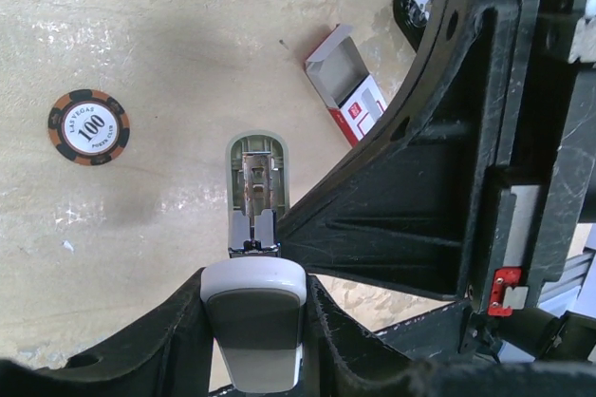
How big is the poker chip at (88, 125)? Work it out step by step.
True size ≈ 3.9 cm
Edges: (88, 89), (88, 164)
Apparent size = 164 - 89 = 75 px
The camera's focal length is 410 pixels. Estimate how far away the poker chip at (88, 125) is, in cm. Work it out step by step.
Depth = focal length * true size / apparent size = 410 * 3.9 / 75 = 21.3 cm
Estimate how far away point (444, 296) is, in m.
0.15
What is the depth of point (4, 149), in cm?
19.7
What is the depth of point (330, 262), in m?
0.17
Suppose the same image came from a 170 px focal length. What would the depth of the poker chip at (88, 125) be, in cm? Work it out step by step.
Depth = focal length * true size / apparent size = 170 * 3.9 / 75 = 8.8 cm
